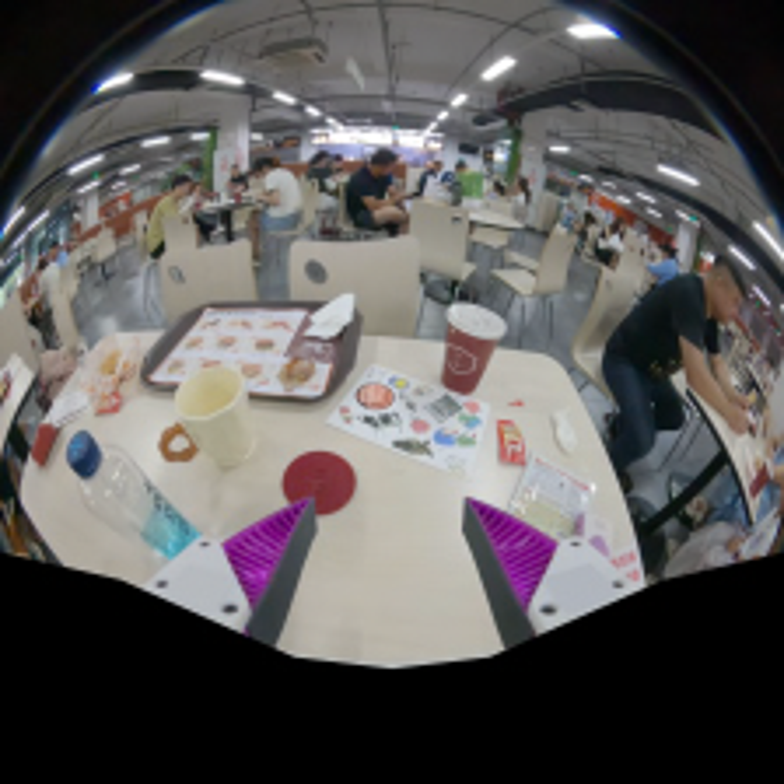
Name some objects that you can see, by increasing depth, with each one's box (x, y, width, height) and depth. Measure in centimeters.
- clear plastic packet: [508, 455, 87, 84], 34.9 cm
- red round coaster: [284, 452, 73, 62], 35.3 cm
- dark red paper cup: [441, 304, 67, 92], 40.2 cm
- red snack packet: [497, 420, 28, 46], 41.6 cm
- sticker sheet: [329, 364, 161, 112], 43.3 cm
- brown serving tray: [140, 301, 224, 101], 51.3 cm
- sticker sheet: [150, 308, 186, 91], 53.5 cm
- crumpled white napkin: [304, 294, 53, 46], 56.5 cm
- beige chair: [158, 238, 101, 84], 72.4 cm
- beige chair: [290, 234, 130, 106], 76.7 cm
- beige chair: [570, 266, 64, 133], 106.3 cm
- beige chair: [504, 224, 74, 49], 150.6 cm
- beige chair: [410, 200, 66, 84], 154.7 cm
- beige chair: [164, 217, 36, 35], 157.8 cm
- beige chair: [494, 231, 84, 109], 162.3 cm

